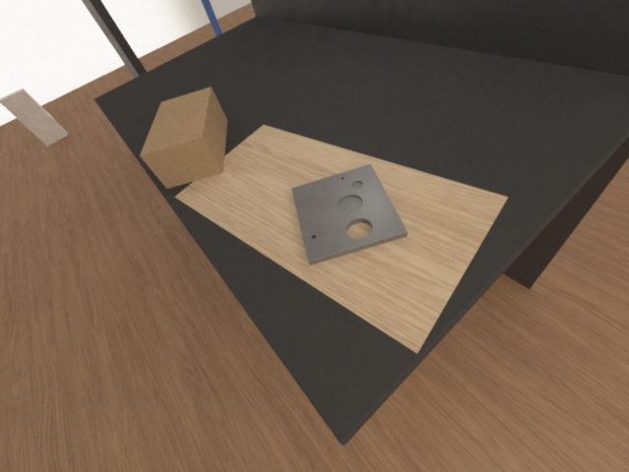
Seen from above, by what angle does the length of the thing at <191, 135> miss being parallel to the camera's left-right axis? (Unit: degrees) 81 degrees.
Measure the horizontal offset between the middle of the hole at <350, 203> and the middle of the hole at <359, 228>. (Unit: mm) 50 mm.
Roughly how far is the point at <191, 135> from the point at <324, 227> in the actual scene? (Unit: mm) 309 mm.
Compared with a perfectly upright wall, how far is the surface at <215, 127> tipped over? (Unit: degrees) 0 degrees.
